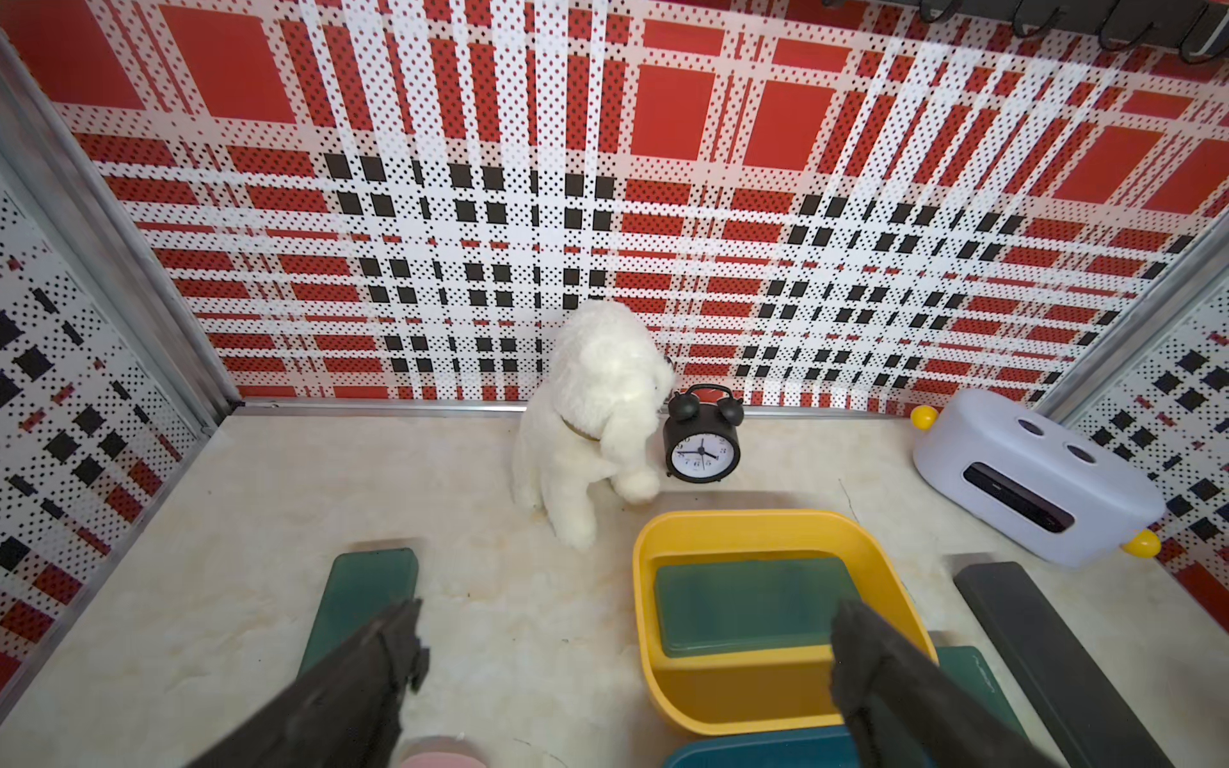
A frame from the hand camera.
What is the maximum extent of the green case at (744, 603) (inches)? 7.7 inches
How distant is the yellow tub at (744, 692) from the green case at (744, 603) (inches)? 2.5 inches
